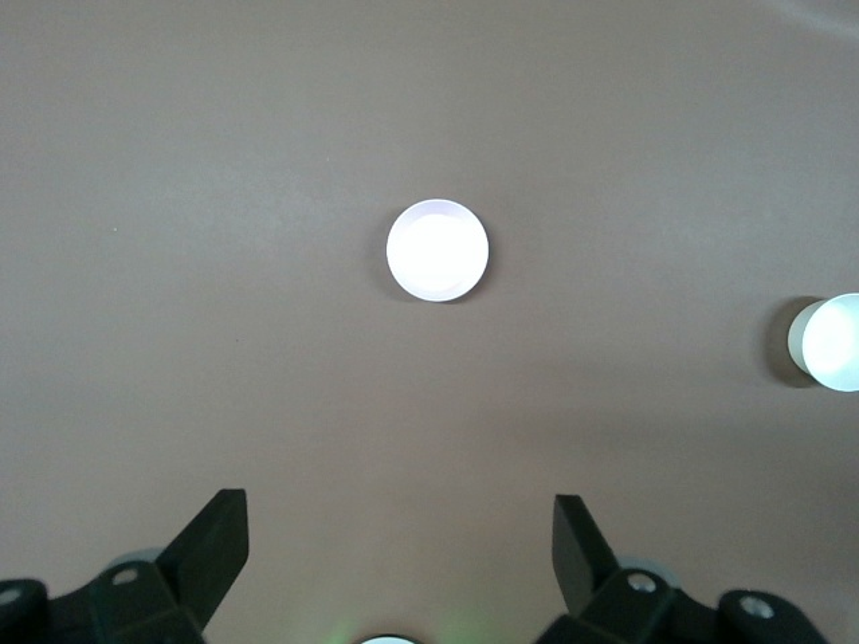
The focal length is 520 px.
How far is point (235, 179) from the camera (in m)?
0.649
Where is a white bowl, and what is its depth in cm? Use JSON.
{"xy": [827, 344], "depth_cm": 61.7}
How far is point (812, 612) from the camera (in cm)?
69.8
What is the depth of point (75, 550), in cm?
70.0
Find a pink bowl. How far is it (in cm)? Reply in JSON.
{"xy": [435, 251], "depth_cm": 65.6}
